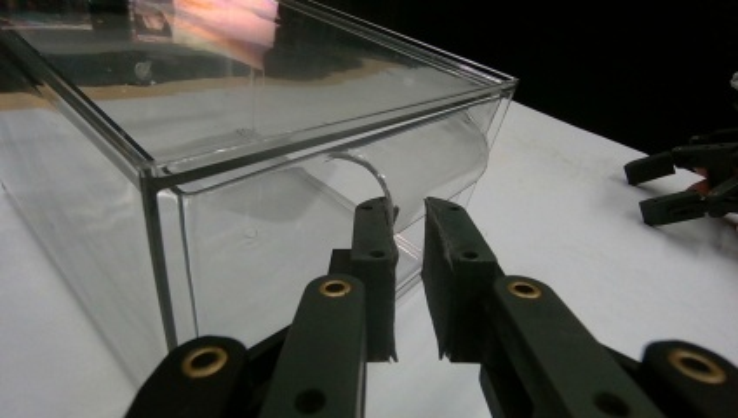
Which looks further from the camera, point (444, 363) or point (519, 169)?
point (519, 169)

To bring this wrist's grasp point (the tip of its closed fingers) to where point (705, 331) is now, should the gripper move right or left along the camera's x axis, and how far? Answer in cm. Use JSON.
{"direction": "right", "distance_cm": 19.6}

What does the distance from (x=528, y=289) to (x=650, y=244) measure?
0.304 metres

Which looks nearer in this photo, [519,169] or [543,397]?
[543,397]

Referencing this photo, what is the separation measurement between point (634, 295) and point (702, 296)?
0.193 feet

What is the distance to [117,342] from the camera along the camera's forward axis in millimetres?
145

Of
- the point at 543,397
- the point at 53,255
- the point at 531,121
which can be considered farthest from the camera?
the point at 531,121

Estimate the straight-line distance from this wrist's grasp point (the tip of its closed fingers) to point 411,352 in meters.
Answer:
0.085

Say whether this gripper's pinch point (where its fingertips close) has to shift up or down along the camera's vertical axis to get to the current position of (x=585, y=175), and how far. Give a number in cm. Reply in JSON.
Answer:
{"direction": "up", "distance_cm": 4.3}

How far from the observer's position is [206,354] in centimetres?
5.7

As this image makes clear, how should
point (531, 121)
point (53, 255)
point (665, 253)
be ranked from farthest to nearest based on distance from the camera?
1. point (531, 121)
2. point (665, 253)
3. point (53, 255)

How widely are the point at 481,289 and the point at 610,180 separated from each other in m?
0.397

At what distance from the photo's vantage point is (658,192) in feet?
1.280

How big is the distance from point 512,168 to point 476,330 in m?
0.321

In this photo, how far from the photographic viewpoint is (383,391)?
0.157 metres

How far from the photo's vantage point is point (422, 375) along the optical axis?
0.545 feet

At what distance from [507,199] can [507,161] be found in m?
0.080

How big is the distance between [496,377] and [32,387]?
6.17 inches

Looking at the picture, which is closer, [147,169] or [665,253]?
[147,169]

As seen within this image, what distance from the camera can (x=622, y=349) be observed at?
203mm

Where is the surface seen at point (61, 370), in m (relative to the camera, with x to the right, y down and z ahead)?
(-0.112, 0.059, 0.137)

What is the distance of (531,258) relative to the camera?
25.4 cm

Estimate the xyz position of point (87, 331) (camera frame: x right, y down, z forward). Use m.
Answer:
(-0.113, 0.049, 0.150)

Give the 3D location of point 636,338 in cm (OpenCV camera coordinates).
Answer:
(15.1, 7.3, 21.2)

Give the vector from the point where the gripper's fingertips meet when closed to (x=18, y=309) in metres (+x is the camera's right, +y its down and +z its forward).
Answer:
(-0.152, 0.033, 0.039)

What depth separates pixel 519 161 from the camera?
1.263 ft

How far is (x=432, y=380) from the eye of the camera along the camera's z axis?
165mm
